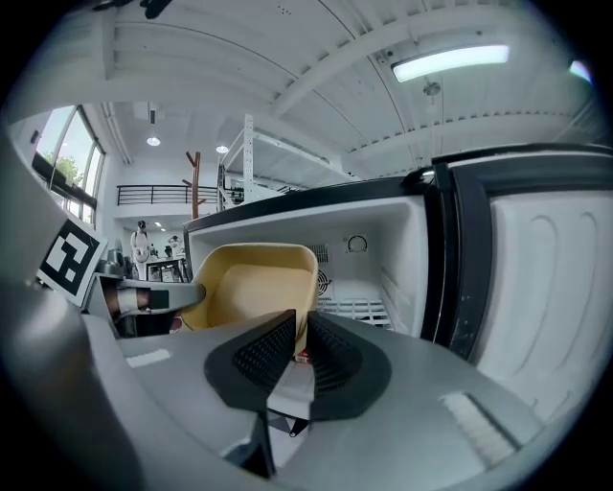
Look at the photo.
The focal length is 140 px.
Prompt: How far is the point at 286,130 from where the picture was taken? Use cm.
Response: 163.3

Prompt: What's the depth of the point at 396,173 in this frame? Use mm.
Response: 3412

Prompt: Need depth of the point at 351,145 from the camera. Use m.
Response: 2.417

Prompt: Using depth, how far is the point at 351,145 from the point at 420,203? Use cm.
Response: 302.4

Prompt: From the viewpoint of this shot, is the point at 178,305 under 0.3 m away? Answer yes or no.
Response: yes

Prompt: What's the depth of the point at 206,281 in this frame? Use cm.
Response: 16.8

